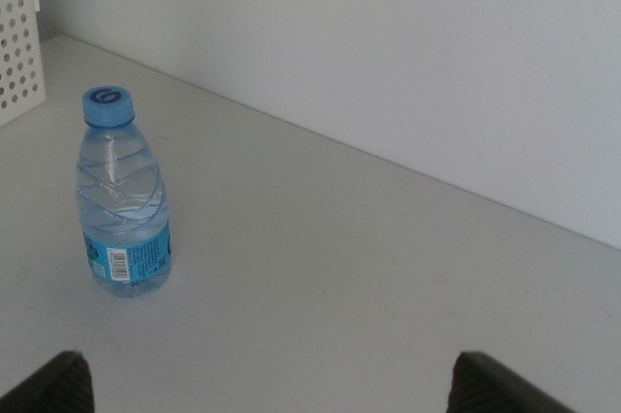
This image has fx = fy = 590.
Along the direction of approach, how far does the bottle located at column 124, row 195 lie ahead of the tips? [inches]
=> About 11.5 in.
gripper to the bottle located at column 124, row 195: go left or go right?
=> Left, that's it.
